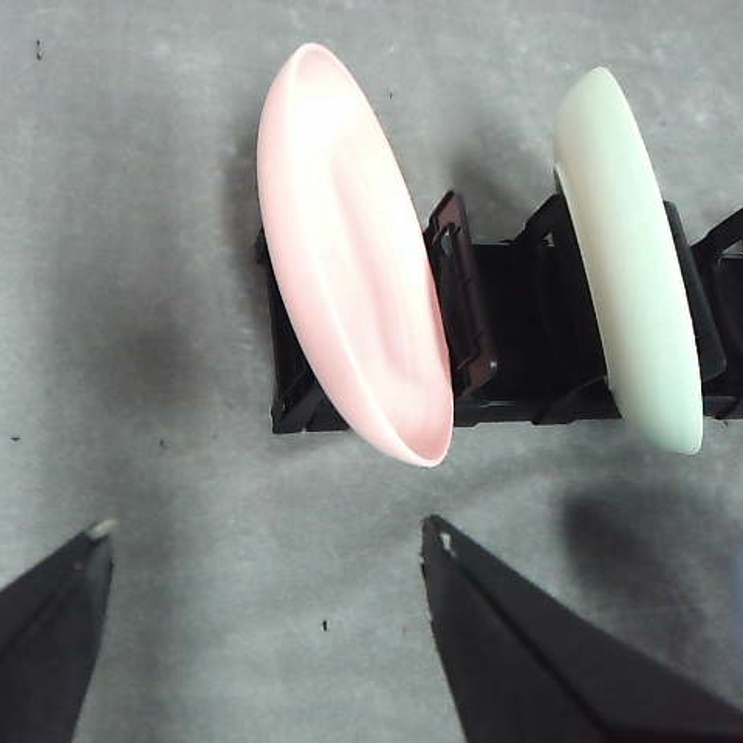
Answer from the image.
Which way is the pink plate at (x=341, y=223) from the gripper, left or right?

right

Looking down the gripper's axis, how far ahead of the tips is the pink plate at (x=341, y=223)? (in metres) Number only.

0.254

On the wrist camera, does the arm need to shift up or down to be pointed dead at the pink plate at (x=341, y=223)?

up

